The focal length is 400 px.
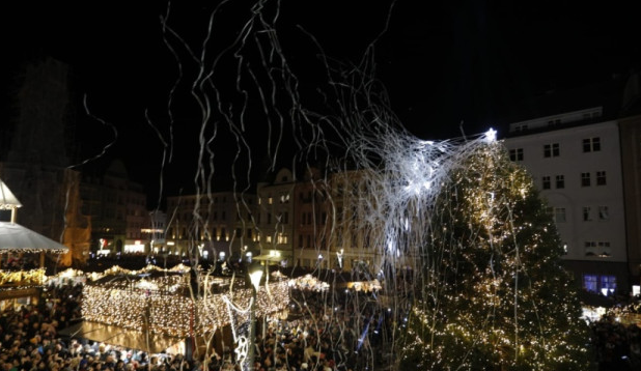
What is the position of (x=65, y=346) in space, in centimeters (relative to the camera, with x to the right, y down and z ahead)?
(-902, 571, 1375)

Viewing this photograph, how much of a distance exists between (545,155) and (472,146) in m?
20.7

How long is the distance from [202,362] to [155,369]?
188 cm

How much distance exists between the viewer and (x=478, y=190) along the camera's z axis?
11.3 meters

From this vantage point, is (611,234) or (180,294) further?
(611,234)

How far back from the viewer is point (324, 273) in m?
38.2

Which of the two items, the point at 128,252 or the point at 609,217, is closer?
the point at 609,217

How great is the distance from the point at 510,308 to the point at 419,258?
12.2 ft

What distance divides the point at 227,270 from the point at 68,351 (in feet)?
68.6

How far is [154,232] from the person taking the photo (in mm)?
75683

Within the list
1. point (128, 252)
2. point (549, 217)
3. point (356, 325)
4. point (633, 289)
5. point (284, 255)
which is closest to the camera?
point (549, 217)

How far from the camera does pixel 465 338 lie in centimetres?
1082

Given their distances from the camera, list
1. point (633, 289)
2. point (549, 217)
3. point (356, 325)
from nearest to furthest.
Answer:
point (549, 217)
point (356, 325)
point (633, 289)

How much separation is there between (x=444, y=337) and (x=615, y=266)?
20713 millimetres

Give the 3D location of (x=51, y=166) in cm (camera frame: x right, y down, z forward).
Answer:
(-2864, -201, 4186)

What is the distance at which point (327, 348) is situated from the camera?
14011 millimetres

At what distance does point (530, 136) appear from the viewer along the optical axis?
29.5m

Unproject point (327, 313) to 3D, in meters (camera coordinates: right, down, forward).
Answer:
(0.31, 6.38, 19.81)

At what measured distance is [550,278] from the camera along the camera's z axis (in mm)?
10682

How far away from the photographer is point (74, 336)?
1418 cm

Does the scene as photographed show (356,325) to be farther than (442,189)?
Yes

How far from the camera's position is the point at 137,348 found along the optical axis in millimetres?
12130

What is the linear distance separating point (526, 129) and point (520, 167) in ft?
72.4
